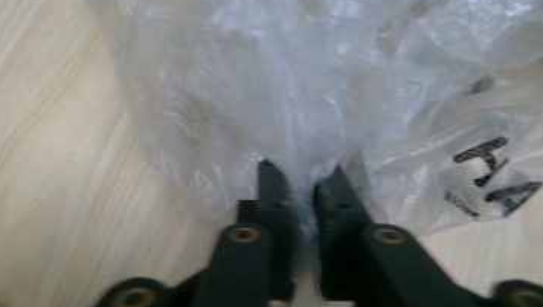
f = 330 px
Let me know the depth of the point at (250, 164).

11.0 centimeters

If I'm looking through this camera, how far away is the point at (214, 210)?

10.6 centimeters

Can you tell how far the point at (446, 77) is from the camera?

12.0 centimeters

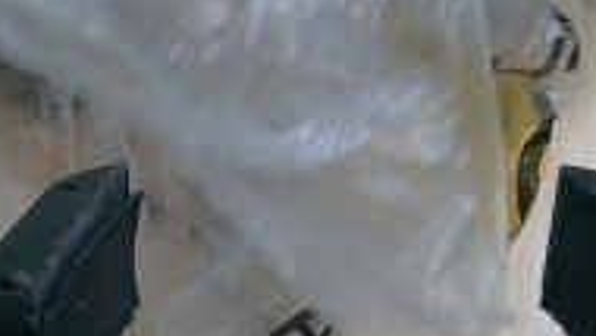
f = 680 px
Let me know the depth of the point at (293, 334).

16.6 centimeters

If I'm looking through this camera, how far away is the point at (512, 318)?

20.5 centimeters

Can you tell how far the point at (127, 240) is from the camera?

9.5 centimeters

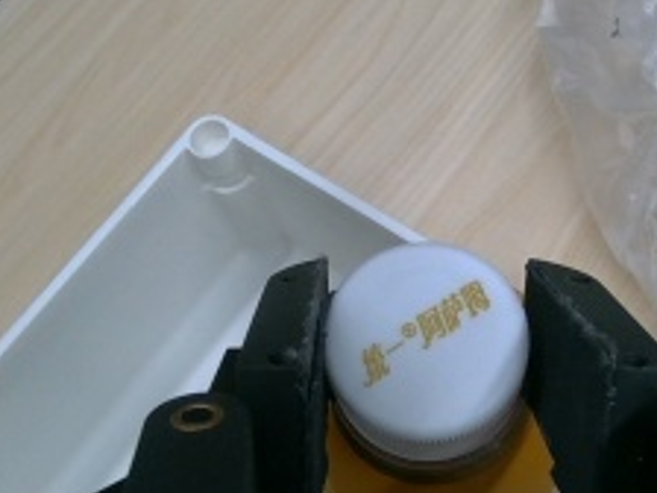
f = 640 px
Let me know the depth of the point at (71, 429).

27.9 centimeters

If I'm looking through this camera, how far away is the point at (529, 250)?

29.3 centimeters

Can you tell how far the point at (350, 353) is from the camera?

9.1 centimeters

